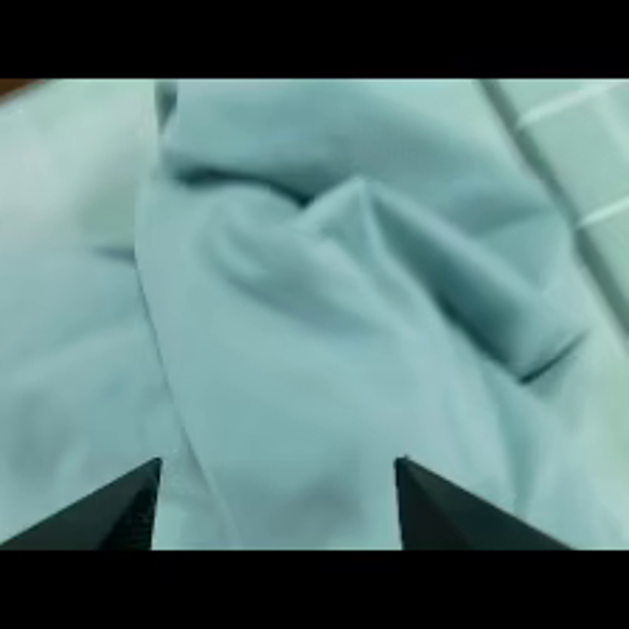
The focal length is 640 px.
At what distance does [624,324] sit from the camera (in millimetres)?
274

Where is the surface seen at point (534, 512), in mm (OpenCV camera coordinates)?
(110, 68, 270)

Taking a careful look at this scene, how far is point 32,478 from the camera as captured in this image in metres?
0.289

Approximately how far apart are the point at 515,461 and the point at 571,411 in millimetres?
32

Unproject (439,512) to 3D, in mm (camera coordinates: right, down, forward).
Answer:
(41, 40, 158)

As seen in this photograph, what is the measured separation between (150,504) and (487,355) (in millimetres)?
169

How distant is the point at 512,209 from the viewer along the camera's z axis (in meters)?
0.280

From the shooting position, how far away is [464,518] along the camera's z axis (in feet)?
0.490

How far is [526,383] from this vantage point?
280 millimetres

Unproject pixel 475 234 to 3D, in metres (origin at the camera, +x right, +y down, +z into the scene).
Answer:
(0.089, -0.050, 0.282)

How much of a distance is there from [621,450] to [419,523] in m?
0.145

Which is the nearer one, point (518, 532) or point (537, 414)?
point (518, 532)

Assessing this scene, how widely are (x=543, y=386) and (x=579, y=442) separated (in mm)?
27

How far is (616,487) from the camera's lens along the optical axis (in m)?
0.270

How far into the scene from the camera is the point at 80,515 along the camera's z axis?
0.148 m

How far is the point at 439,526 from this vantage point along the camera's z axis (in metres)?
0.160

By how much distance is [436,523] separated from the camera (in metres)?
0.161

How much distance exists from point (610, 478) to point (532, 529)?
153mm

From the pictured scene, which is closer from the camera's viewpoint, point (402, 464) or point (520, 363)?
point (402, 464)

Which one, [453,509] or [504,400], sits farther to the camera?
[504,400]

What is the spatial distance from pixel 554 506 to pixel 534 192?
0.134 metres
